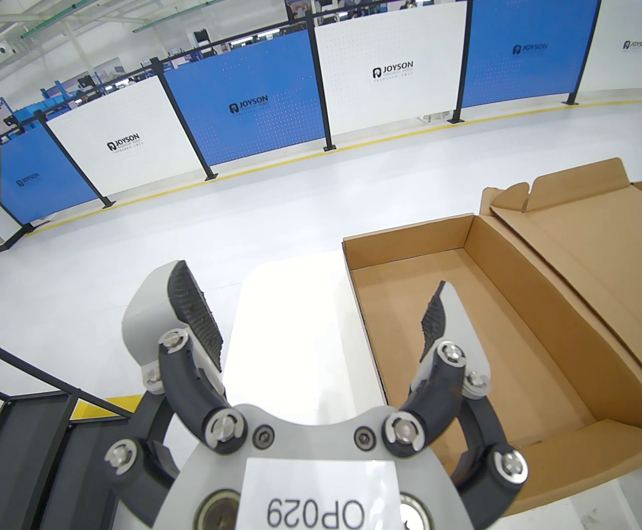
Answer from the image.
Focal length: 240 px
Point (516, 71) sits 2465 mm from the camera.
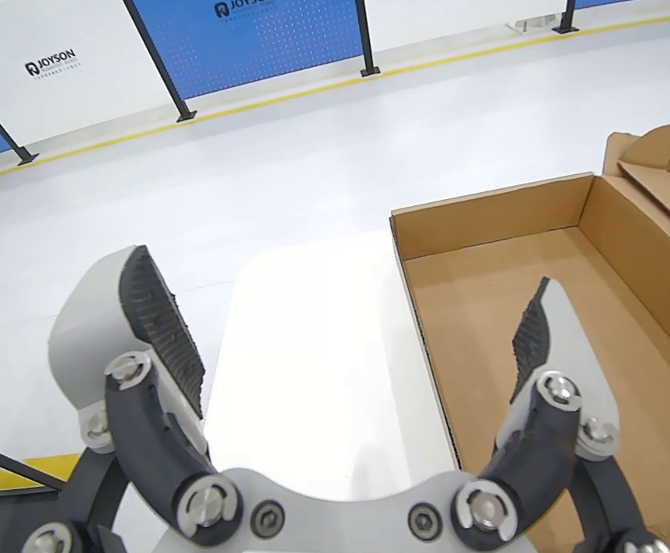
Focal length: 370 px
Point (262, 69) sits 2567 mm from the camera.
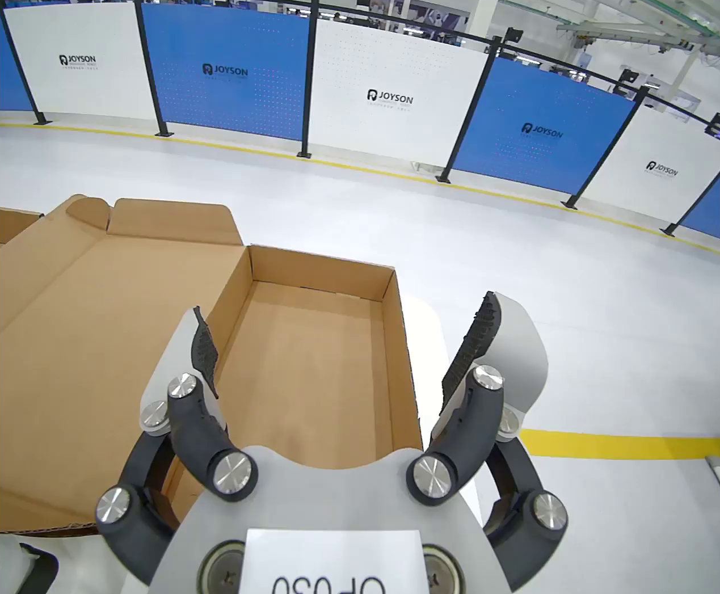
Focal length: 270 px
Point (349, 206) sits 2198 mm from the camera.
